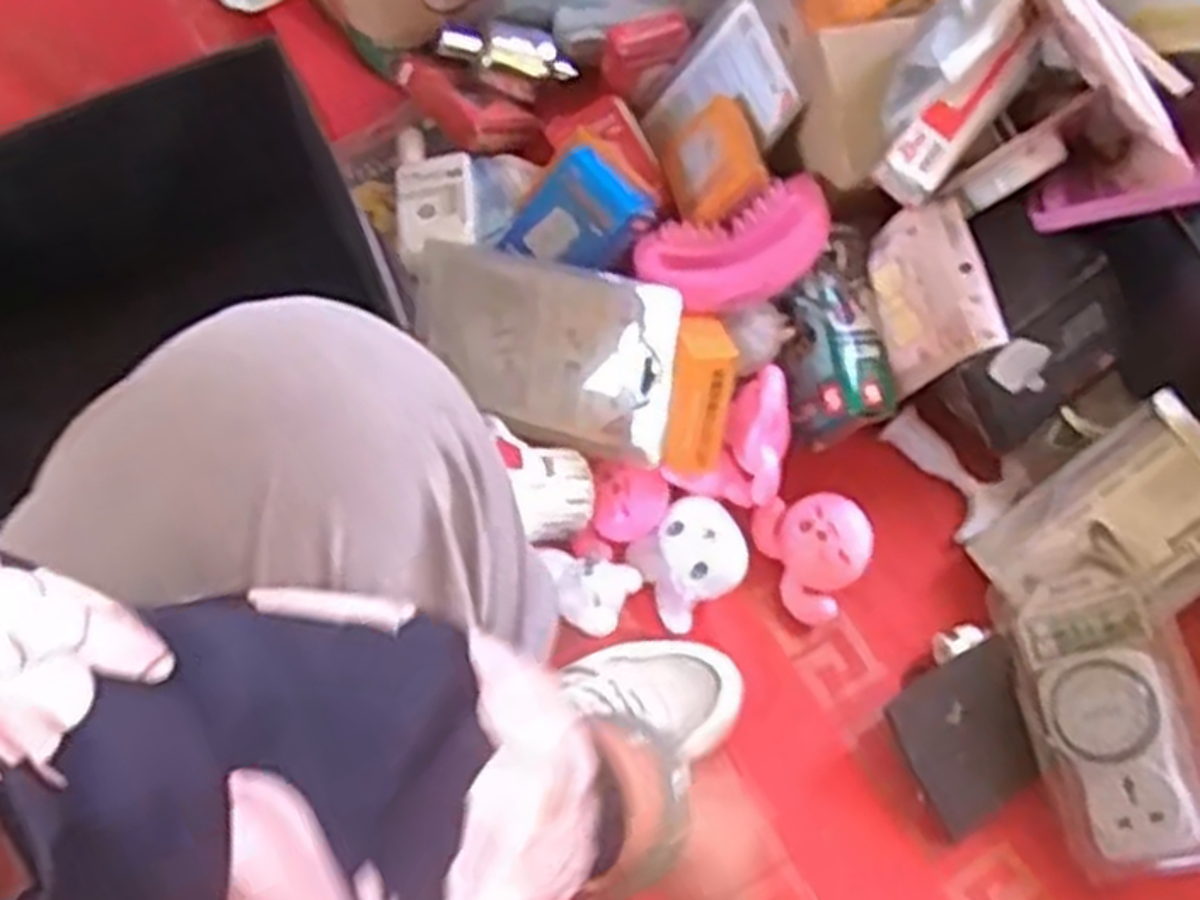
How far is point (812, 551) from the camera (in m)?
0.792
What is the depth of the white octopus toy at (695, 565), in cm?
81.7
